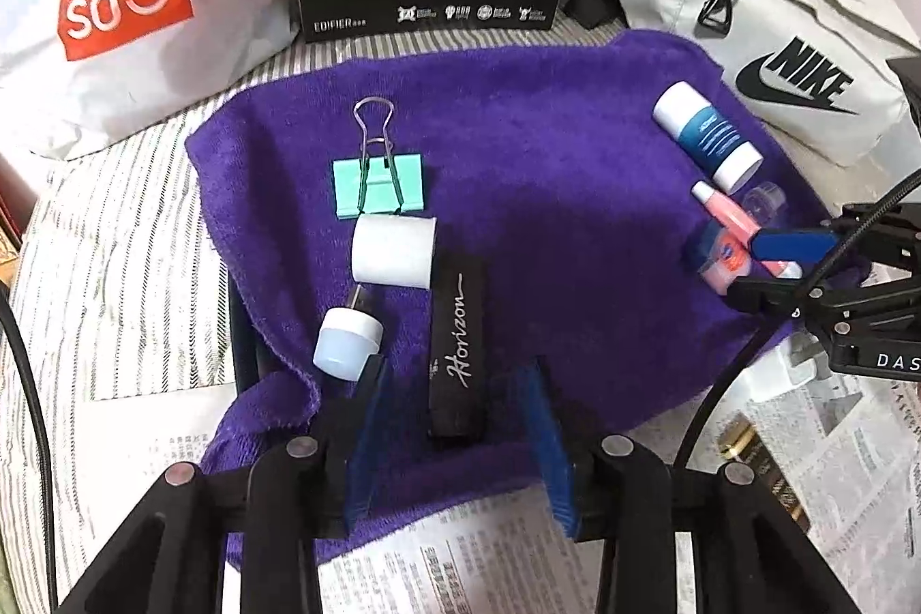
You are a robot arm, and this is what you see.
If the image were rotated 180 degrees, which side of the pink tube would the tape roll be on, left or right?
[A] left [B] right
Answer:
B
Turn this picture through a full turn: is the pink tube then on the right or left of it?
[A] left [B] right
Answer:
B
